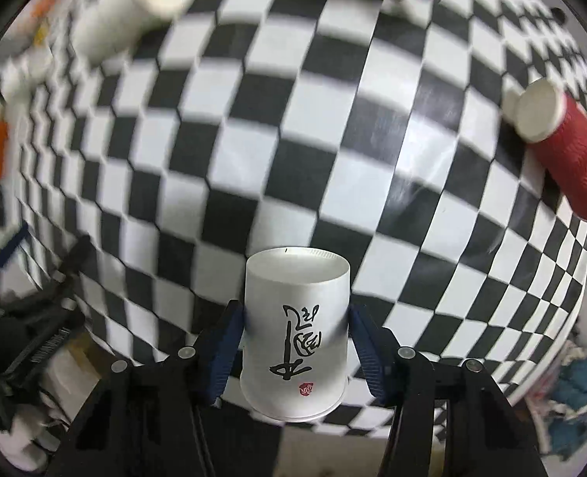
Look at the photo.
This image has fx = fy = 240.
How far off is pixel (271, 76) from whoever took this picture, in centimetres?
13.2 cm
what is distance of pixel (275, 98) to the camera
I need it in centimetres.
13.6 cm
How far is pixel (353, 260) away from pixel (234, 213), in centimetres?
8.7 cm
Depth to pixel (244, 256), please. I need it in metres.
0.166 m
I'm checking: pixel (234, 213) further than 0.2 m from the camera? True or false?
False
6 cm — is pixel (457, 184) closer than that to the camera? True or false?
False
